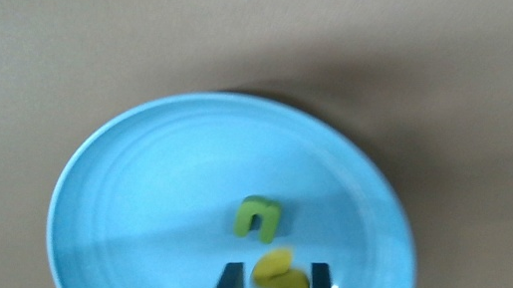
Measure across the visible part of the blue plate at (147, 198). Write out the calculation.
Physical size ~ 18.8 cm
Edge pixels: (58, 183), (413, 280)
Apparent size = sqrt((413 - 58)**2 + (280 - 183)**2) = 368 px
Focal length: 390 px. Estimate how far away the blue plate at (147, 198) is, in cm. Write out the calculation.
Distance from the camera = focal length * physical size / apparent size = 390 * 18.8 / 368 = 19.9 cm
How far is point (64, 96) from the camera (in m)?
0.21
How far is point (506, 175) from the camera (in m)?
0.20
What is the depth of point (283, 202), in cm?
21.2
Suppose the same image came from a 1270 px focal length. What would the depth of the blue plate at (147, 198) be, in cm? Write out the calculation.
Distance from the camera = focal length * physical size / apparent size = 1270 * 18.8 / 368 = 64.9 cm
